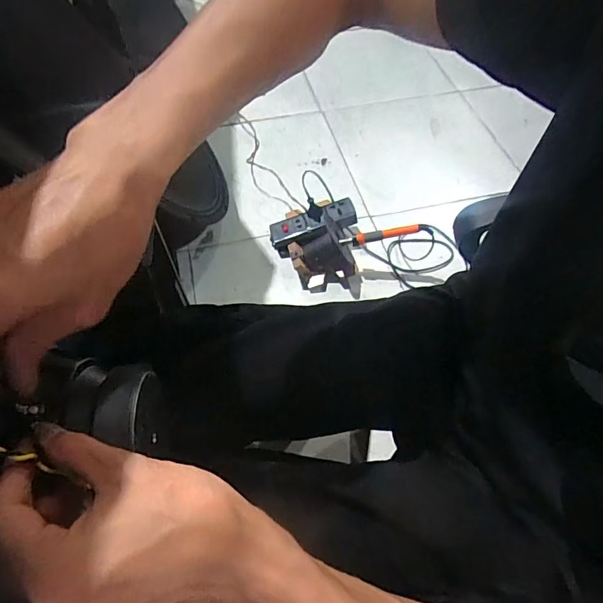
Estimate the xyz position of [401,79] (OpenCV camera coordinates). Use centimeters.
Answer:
(25.8, -57.4, 112.4)

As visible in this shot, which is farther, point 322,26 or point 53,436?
point 322,26

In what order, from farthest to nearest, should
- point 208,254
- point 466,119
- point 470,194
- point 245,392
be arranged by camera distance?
point 466,119, point 470,194, point 208,254, point 245,392

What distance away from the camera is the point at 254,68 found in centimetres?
26.6

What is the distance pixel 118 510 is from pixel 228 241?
73.6 centimetres

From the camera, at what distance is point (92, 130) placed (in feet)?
0.690

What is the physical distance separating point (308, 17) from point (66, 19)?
0.181 meters

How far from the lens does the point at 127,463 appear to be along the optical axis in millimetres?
209

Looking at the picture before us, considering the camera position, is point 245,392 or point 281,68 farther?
point 245,392

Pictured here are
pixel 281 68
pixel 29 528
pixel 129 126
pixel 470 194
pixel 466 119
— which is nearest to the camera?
pixel 29 528

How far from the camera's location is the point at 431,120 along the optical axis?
1.095 metres

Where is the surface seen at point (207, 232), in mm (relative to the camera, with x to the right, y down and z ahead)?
(-191, -142, 884)

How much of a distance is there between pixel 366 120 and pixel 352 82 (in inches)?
4.25

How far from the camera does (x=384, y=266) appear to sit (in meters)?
0.855

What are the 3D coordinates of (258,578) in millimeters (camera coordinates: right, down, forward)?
(-20, 128, 200)

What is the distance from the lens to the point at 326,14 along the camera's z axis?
303 millimetres

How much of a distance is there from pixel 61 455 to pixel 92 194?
0.417ft

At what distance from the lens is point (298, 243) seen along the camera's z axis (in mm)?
823

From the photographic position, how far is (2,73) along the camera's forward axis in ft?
0.996

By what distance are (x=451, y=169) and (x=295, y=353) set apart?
785 mm

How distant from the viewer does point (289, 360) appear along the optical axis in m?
0.397

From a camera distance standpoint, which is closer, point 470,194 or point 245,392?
point 245,392

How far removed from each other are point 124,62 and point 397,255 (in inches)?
24.42
